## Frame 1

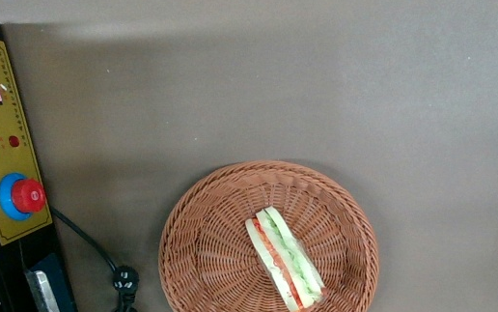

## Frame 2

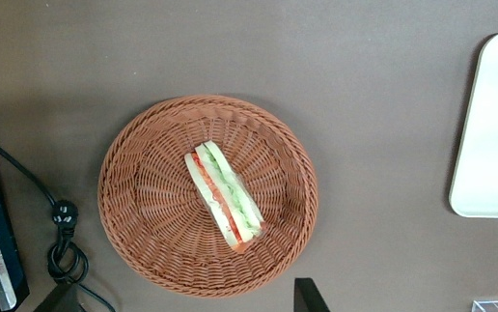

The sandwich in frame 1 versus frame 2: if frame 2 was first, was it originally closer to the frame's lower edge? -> no
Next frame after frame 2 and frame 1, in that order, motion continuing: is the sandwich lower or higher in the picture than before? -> lower
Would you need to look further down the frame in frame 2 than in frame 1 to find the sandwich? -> no
